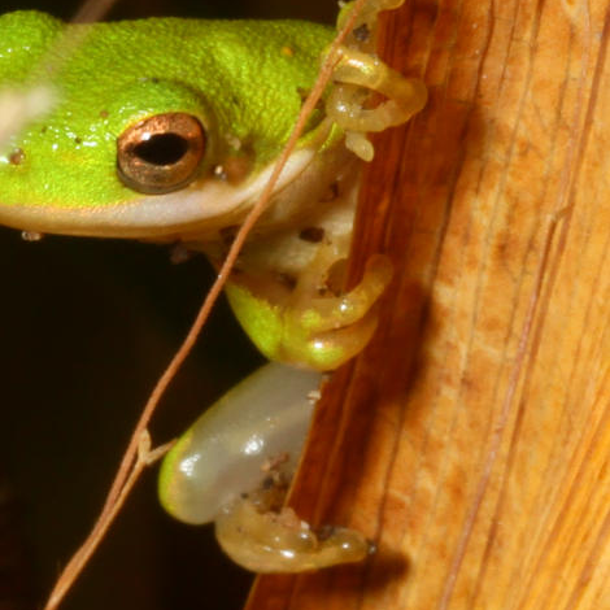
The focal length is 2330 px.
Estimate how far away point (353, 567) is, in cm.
10.6
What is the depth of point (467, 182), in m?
0.099
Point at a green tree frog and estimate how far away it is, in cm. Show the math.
Pixel: (197, 190)
Endpoints: (127, 24), (347, 558)
Size in the image = √((347 − 127)² + (558 − 24)²) = 578 px
Physical size ≈ 3.1 cm
Depth = focal length × physical size ÷ size in the image = 2330 × 3.1 ÷ 578 = 12.5 cm
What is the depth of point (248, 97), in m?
0.126
